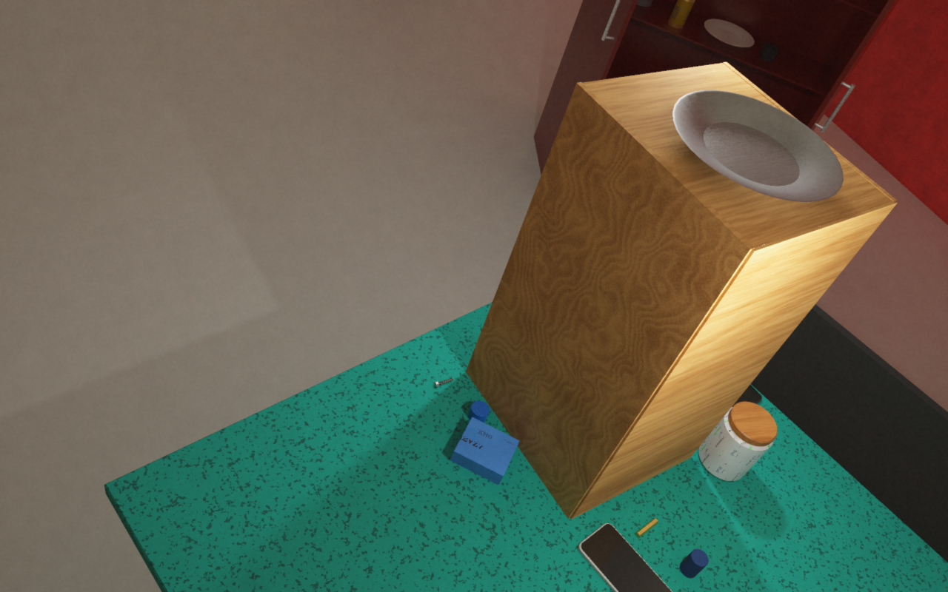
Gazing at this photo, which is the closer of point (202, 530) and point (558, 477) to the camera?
point (202, 530)

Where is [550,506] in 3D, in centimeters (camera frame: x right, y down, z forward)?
(12.0, 32.9, 123.6)

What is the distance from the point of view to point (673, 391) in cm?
103.0

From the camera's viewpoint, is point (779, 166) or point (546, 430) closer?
point (779, 166)

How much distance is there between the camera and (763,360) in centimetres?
116.5

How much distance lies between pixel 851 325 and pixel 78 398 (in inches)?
96.61

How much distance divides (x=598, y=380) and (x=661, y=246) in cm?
24.1

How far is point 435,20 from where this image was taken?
358.2 centimetres

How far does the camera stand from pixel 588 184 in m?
1.001

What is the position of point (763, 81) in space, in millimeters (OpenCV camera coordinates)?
(1072, -797, 2933)

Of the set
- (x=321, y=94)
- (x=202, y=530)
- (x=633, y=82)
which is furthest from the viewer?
(x=321, y=94)

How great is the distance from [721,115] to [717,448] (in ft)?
1.946

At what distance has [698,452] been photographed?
137.6 cm

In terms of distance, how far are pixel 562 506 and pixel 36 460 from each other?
1219mm

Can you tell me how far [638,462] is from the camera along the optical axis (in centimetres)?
119.9

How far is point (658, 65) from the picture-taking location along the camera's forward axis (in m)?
3.027

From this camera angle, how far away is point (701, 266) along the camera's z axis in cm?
88.1
